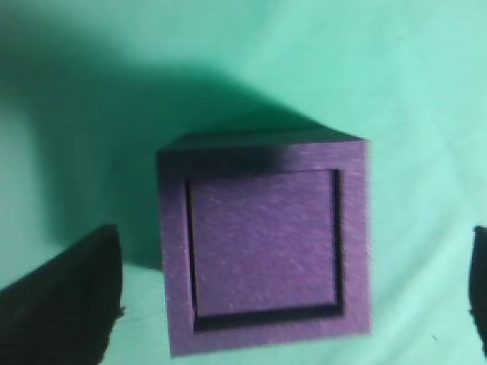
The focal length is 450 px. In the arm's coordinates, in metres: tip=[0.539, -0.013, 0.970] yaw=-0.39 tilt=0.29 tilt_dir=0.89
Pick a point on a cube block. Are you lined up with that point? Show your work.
Cube block: pixel (262, 241)
Spot straight below the gripper: (277, 168)
Gap right in the picture ~ -0.006 m
Gap up in the picture ~ -0.030 m
Picture right, in the arm's axes = (cos(yaw), sin(yaw)) = (cos(-0.39), sin(-0.39)) = (0.925, -0.380)
Picture up, in the arm's axes = (-sin(yaw), cos(yaw)) = (0.380, 0.925)
Move = gap right * picture right + gap up * picture up = -0.006 * (0.925, -0.380) + (-0.030) * (0.380, 0.925) = (-0.017, -0.025) m
Target = tip + move = (0.539, -0.013) + (-0.017, -0.025) = (0.522, -0.038) m
Distance to move = sqrt((-0.017)**2 + (-0.025)**2) = 0.030 m
Lined up (within 0.02 m)? 0.030 >= 0.02, so no
